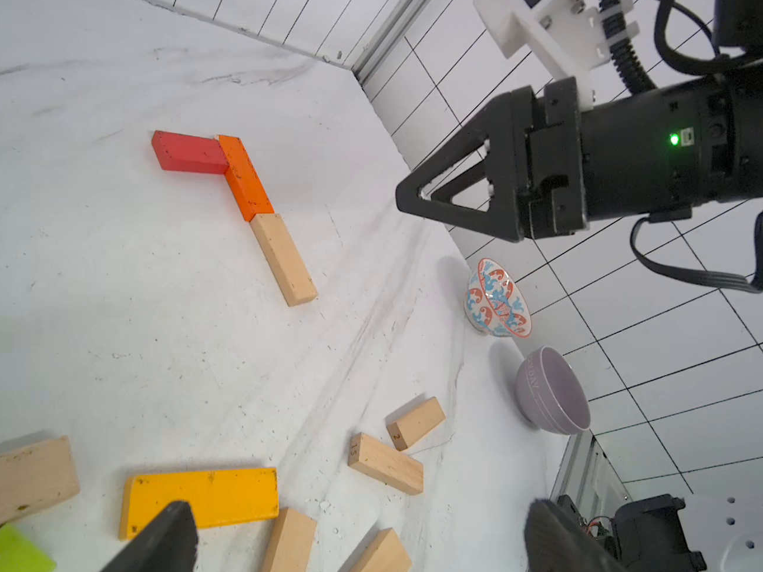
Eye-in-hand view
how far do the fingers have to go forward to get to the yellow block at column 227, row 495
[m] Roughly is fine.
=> 0.10 metres
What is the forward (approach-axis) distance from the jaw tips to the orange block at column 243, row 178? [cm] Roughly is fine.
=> 33 centimetres
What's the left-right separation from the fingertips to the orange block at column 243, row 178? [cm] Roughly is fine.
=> 10 centimetres to the left
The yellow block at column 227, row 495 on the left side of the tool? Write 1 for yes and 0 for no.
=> 1
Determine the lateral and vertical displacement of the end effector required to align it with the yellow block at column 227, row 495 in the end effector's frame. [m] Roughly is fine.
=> 0.08 metres to the left; 0.13 metres down
